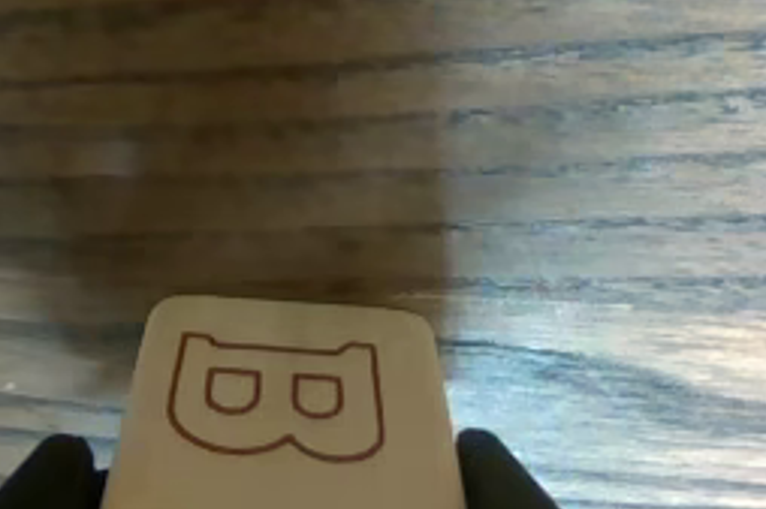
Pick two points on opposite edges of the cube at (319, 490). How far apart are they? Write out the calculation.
Actual size ≈ 2.8 cm
Endpoints: (107, 490), (459, 490)
Size in pixels = 459 - 107 = 352 px
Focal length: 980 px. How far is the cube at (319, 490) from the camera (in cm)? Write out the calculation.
Depth = focal length * actual size / size in pixels = 980 * 2.8 / 352 = 7.8 cm
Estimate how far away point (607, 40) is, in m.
0.089
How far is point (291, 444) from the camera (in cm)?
8.3
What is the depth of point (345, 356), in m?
0.094
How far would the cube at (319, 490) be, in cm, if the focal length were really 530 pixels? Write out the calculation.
Depth = focal length * actual size / size in pixels = 530 * 2.8 / 352 = 4.2 cm
